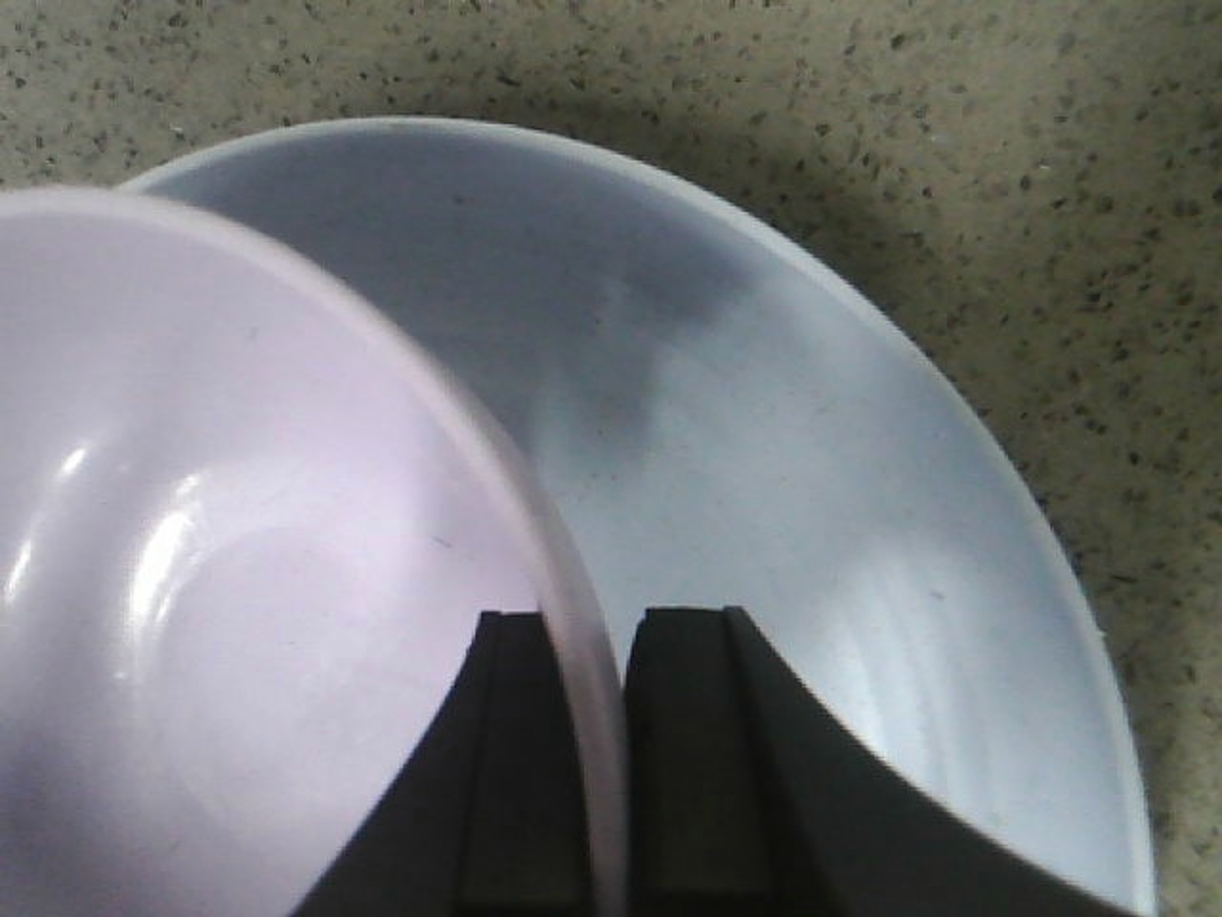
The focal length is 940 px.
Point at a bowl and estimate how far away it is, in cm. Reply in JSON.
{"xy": [264, 514], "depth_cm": 15.1}
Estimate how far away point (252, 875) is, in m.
0.150
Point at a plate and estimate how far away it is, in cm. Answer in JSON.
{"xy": [739, 440], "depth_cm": 15.7}
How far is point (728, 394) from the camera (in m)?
0.155
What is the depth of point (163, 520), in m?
0.154
